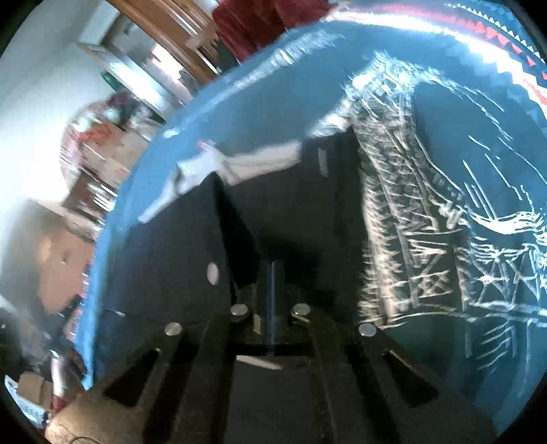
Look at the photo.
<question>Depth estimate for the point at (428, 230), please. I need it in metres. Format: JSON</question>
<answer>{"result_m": 0.124}</answer>
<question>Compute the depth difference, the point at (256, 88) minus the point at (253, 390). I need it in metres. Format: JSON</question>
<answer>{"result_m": 0.381}</answer>
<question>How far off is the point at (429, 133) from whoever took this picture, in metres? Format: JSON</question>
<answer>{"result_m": 0.147}</answer>
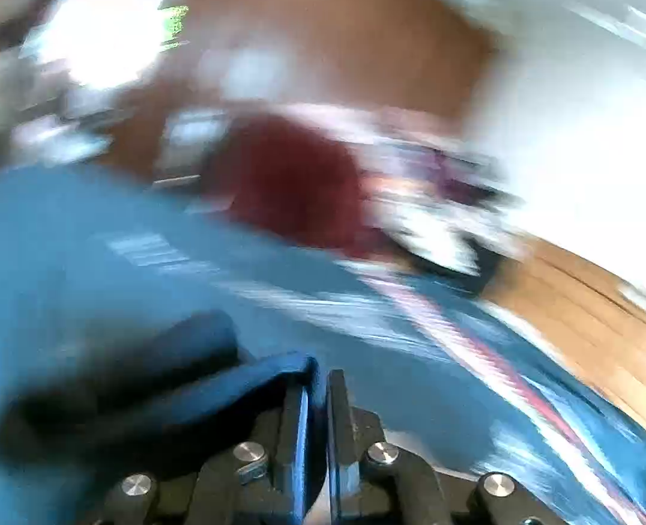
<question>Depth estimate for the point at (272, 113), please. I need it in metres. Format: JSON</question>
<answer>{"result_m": 1.371}</answer>
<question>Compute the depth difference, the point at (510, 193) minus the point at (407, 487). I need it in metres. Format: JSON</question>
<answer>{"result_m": 1.713}</answer>
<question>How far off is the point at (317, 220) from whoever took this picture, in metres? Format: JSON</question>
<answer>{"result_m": 1.499}</answer>
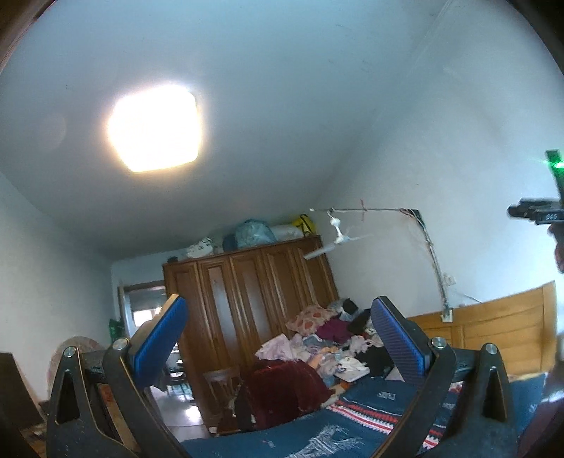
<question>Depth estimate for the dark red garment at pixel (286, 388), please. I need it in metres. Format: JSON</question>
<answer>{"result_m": 1.503}</answer>
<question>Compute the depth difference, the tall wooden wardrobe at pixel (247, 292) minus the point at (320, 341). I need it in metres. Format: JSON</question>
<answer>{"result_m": 0.403}</answer>
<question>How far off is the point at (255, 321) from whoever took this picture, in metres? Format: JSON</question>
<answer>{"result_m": 2.235}</answer>
